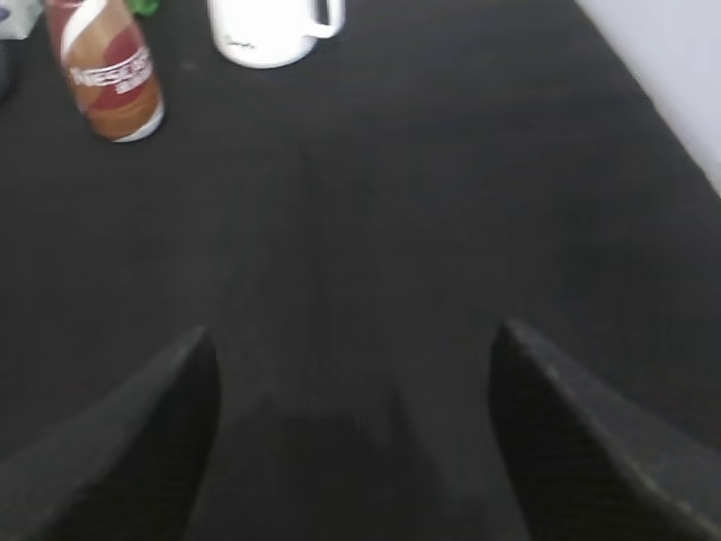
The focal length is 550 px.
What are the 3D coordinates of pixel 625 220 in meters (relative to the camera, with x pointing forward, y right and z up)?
(0.346, 0.163, 0.018)

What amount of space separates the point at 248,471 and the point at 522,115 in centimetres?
30.2

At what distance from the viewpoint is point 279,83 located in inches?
17.15

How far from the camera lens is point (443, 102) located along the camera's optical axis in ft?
1.37

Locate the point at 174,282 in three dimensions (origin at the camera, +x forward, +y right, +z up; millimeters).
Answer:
(324, -110, -19)

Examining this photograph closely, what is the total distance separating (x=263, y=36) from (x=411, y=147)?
0.14m

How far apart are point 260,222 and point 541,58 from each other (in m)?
0.27

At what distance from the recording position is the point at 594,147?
0.39 meters

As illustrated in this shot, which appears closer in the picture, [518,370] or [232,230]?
[518,370]

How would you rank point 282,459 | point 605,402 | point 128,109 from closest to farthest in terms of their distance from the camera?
point 605,402
point 282,459
point 128,109

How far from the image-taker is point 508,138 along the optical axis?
39.2 cm

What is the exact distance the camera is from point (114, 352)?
297mm

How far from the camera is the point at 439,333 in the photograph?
0.991 ft

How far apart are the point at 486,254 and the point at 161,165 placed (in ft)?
0.74

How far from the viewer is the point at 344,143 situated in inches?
15.43

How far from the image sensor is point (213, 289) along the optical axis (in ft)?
1.05

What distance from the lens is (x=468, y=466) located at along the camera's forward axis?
0.854 feet

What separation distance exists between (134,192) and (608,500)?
1.163 ft

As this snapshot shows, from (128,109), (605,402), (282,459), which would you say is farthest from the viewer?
(128,109)

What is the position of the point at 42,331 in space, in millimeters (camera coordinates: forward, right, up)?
(306, -176, -45)

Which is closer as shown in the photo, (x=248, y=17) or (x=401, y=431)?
(x=401, y=431)

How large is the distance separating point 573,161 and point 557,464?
12.88 inches

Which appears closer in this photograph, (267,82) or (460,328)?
(460,328)
